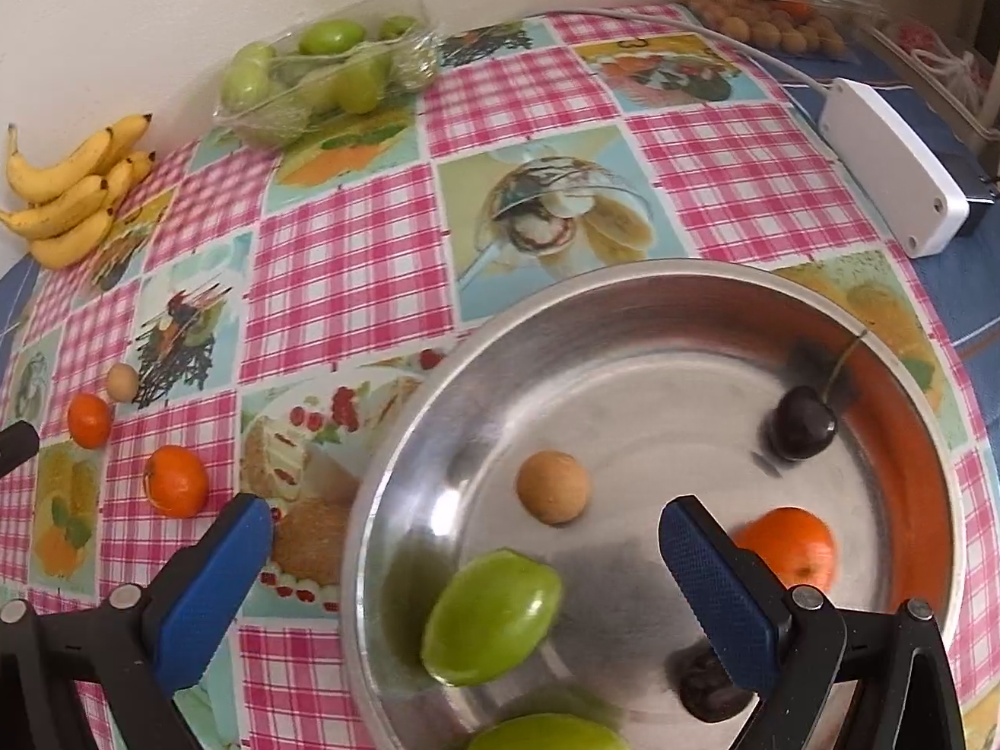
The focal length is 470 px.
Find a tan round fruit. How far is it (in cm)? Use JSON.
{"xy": [552, 484], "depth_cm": 15.5}
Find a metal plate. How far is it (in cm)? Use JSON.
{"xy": [649, 370], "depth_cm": 18.1}
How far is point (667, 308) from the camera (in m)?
0.172
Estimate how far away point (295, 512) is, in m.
0.196
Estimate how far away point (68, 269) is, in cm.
38.6
